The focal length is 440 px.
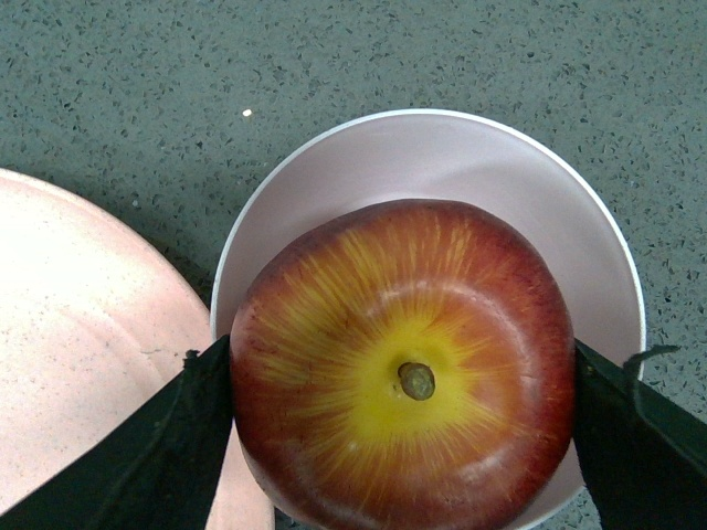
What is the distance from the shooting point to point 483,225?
0.282 feet

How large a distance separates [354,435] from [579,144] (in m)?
0.162

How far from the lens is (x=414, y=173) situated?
5.73 inches

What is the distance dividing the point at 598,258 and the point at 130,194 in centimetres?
16.3

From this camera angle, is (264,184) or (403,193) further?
(403,193)

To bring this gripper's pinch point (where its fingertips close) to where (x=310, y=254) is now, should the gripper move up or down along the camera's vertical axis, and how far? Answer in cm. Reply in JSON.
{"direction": "up", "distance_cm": 2.2}

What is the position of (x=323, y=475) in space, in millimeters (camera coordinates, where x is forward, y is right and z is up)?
(79, -5, -36)

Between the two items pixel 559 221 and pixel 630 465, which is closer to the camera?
pixel 630 465

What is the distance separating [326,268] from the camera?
0.272ft

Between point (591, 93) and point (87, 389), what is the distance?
0.227 m

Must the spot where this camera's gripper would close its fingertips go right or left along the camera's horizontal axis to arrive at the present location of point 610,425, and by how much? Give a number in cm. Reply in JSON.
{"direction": "right", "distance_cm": 3.8}

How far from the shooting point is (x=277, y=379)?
0.265 ft

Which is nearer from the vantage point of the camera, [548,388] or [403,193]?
[548,388]

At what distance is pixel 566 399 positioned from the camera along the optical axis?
83 mm

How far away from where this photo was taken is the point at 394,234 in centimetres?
8.4

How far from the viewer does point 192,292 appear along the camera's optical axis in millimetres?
133

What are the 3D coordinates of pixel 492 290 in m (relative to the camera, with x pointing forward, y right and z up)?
(0.081, 0.026, -0.004)

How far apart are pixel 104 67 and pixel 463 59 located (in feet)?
0.485

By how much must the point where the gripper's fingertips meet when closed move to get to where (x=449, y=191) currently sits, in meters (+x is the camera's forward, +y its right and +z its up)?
(0.047, 0.022, 0.046)

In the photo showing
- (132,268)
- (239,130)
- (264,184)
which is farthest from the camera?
(239,130)

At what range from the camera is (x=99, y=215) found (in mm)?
134

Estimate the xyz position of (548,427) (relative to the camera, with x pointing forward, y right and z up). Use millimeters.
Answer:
(80, 36, -28)

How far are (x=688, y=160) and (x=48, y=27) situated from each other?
10.66 inches

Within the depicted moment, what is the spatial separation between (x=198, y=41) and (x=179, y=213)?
0.247ft

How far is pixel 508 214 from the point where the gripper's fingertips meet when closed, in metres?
0.072

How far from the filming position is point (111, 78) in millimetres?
175

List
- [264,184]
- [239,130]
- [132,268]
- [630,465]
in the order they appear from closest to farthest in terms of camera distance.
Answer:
[630,465]
[264,184]
[132,268]
[239,130]
